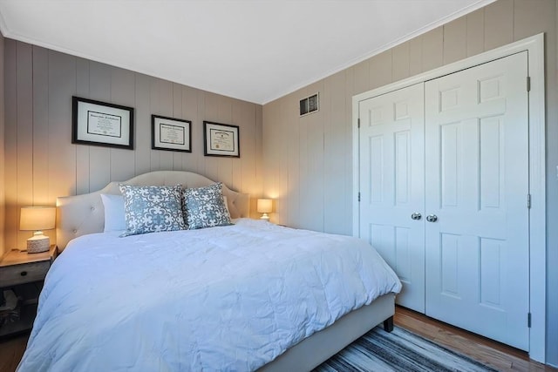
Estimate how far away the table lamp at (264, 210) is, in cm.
375.8
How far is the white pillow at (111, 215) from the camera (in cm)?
248.6
